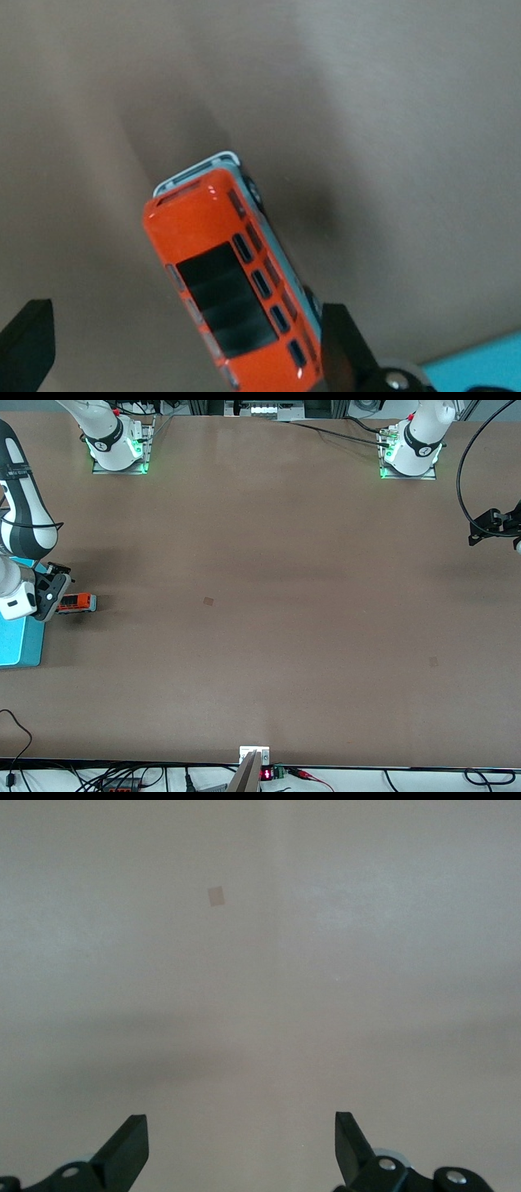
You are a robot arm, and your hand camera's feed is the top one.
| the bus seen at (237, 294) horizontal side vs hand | right |
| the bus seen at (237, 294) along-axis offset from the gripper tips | 2.2 cm |
